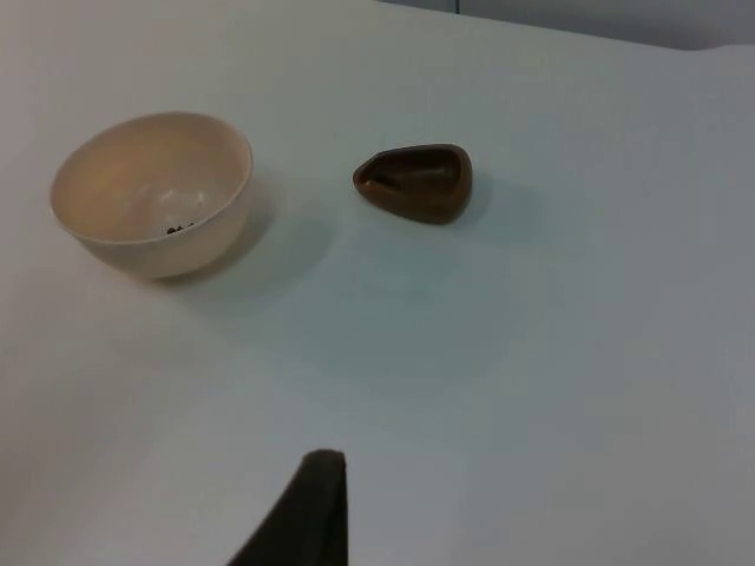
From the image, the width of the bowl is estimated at 14.1 cm.
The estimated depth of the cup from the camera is 57.6 cm.
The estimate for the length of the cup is 9.5 cm.
